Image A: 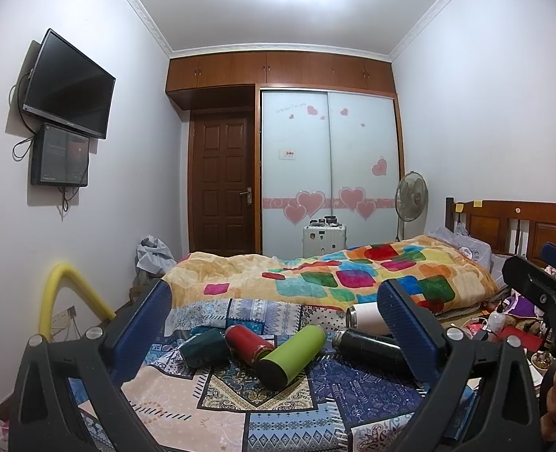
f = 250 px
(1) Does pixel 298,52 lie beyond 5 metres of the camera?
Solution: nope
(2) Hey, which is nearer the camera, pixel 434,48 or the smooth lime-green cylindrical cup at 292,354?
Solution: the smooth lime-green cylindrical cup at 292,354
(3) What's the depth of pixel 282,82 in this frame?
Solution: 2.21 metres
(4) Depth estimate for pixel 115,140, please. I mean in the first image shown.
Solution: 1.43 metres
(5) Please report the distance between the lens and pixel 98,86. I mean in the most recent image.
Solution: 1.01 metres
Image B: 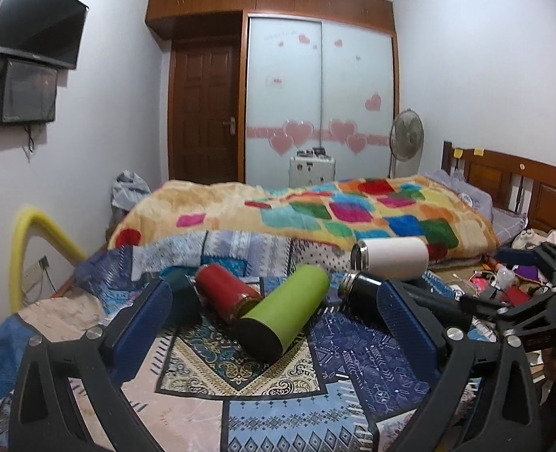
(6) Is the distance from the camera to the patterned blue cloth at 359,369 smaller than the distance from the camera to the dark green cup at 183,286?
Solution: yep
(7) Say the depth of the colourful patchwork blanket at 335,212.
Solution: 0.89 metres
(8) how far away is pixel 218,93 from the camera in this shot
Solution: 2.45 metres
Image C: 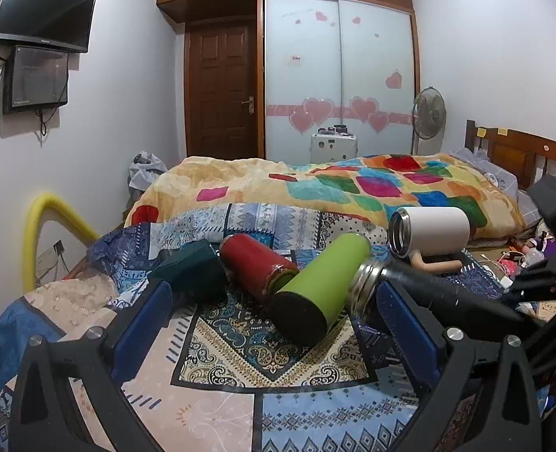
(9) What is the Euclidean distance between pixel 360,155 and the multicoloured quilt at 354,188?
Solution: 1.53 metres
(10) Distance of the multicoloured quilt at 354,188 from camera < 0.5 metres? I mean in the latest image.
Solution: nope
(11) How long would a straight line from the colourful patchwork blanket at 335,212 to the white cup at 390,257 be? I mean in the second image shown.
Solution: 0.51 metres
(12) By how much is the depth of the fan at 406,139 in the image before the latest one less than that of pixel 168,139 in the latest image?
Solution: 0.67 metres
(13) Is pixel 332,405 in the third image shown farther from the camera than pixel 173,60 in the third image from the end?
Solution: nope
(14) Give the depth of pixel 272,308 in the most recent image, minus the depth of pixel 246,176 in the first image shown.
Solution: -2.71 metres
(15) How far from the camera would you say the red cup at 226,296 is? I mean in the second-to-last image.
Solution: 0.31 metres
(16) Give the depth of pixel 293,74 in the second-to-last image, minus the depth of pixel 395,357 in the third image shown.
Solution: 1.73 metres
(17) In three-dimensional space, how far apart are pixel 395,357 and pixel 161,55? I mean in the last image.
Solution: 2.79 metres
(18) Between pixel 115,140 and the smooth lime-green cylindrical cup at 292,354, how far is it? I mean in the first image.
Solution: 1.80 metres
